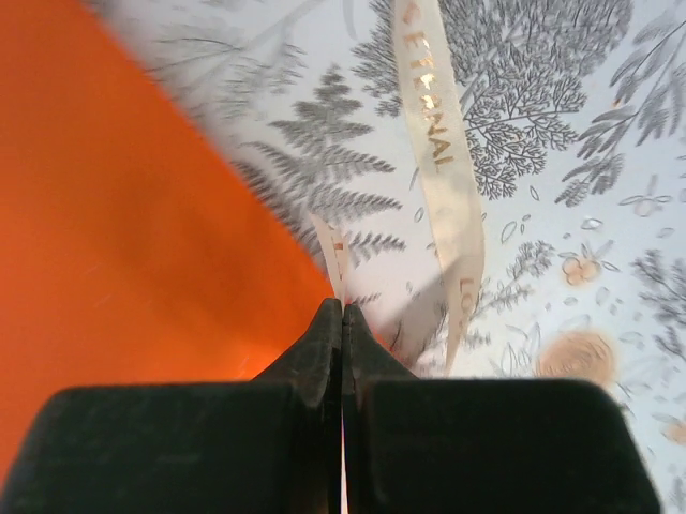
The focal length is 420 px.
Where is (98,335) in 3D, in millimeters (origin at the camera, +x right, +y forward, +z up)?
(-109, 189, -35)

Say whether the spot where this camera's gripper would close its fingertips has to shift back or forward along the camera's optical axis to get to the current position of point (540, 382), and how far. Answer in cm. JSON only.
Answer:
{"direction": "back", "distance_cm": 11.6}

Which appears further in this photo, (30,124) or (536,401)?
(30,124)

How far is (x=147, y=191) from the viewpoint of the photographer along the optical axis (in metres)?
0.178

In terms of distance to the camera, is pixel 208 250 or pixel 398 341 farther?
pixel 398 341

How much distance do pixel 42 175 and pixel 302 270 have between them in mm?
118

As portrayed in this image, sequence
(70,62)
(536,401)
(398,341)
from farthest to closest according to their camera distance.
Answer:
(398,341)
(70,62)
(536,401)

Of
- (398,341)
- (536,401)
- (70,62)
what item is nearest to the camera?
(536,401)

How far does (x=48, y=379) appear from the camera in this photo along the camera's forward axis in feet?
0.655

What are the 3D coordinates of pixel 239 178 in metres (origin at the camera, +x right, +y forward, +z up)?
(-0.045, 0.191, 0.036)

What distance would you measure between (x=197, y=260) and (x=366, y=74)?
112 millimetres

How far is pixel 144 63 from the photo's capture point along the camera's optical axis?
0.194m

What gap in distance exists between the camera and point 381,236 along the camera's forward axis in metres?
0.206

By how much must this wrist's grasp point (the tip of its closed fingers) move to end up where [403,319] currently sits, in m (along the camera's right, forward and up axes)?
(0.032, 0.067, -0.013)

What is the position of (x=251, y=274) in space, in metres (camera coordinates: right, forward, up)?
(-0.039, 0.185, -0.007)

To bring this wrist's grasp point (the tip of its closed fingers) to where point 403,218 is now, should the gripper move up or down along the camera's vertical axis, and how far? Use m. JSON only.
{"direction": "up", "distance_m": 0.038}

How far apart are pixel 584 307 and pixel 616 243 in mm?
34

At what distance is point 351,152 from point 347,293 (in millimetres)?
70

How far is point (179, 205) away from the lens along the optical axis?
7.08 inches

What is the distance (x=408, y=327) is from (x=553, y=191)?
0.095m

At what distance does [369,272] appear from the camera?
0.693 ft

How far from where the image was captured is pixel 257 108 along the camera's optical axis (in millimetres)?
196

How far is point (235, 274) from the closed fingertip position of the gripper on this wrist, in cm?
5.9

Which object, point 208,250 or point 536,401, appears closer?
point 536,401

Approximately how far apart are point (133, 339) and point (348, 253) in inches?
4.23

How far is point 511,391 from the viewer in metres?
0.033

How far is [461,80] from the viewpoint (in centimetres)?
18.6
